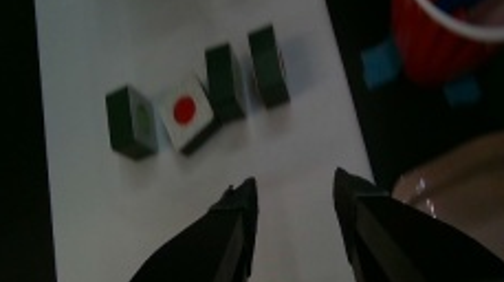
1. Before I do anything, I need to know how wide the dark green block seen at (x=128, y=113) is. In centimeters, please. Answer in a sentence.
Side to side, the width of the dark green block seen at (x=128, y=113) is about 4 centimeters.
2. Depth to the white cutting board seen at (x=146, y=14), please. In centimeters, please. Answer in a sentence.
From the viewpoint of this photo, the white cutting board seen at (x=146, y=14) is 34 centimeters away.
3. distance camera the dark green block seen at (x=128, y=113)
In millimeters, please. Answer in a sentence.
Along the camera's viewing axis, the dark green block seen at (x=128, y=113) is 278 millimeters out.
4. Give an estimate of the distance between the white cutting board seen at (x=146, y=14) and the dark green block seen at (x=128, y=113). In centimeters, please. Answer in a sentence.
The 3D distance between the white cutting board seen at (x=146, y=14) and the dark green block seen at (x=128, y=113) comes to 10 centimeters.
